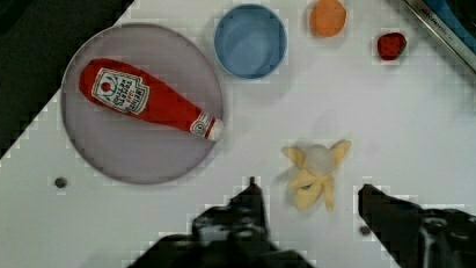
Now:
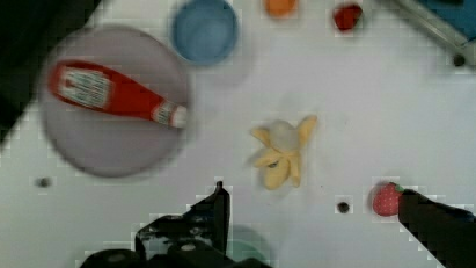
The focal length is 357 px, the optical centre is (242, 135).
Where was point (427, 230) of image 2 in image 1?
on the gripper
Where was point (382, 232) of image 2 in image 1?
[327, 218]
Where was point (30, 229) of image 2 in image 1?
out of view
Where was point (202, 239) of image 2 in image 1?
on the gripper
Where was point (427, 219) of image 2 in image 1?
on the gripper
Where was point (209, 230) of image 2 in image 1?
on the gripper
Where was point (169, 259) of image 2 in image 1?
on the gripper
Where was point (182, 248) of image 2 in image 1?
on the gripper
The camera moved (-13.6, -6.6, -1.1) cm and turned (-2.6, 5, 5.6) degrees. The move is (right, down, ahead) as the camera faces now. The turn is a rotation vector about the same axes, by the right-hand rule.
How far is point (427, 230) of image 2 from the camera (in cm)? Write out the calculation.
Match in image 1: it moves with the camera, so can't triangulate
Depth ≈ 14.4 cm
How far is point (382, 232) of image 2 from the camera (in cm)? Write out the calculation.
Match in image 1: (327, 218)
Lens distortion: small
Without the rotation = (327, 218) rotated by (2.6, -5, -5.6) degrees = (301, 193)
Shift in x = 301 − 382 = -81 px
Pixels from centre = 301 − 242 = 59 px
Depth = (focal length × move right − pixels from centre × move ahead) ÷ shift = (357 × (-13.6) − 59 × (-1.1)) ÷ (-81) = (-4855.2 − (-64.9)) ÷ (-81) = -4790.3 ÷ (-81) = 59.1 cm
